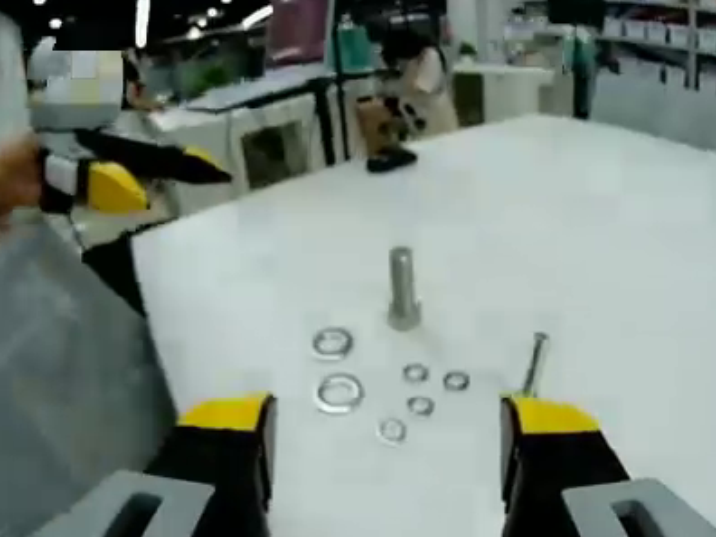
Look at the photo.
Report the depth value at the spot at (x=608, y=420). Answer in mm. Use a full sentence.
From the lens, the spot at (x=608, y=420) is about 174 millimeters away.
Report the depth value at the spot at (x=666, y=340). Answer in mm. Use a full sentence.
From the lens, the spot at (x=666, y=340) is about 204 millimeters away.
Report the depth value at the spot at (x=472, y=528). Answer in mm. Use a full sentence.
From the lens, the spot at (x=472, y=528) is about 147 millimeters away.
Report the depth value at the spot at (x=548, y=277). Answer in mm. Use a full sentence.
From the lens, the spot at (x=548, y=277) is about 288 millimeters away.
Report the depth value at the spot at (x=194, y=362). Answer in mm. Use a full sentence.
From the lens, the spot at (x=194, y=362) is about 267 millimeters away.
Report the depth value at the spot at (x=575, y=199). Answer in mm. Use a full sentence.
From the lens, the spot at (x=575, y=199) is about 385 millimeters away.
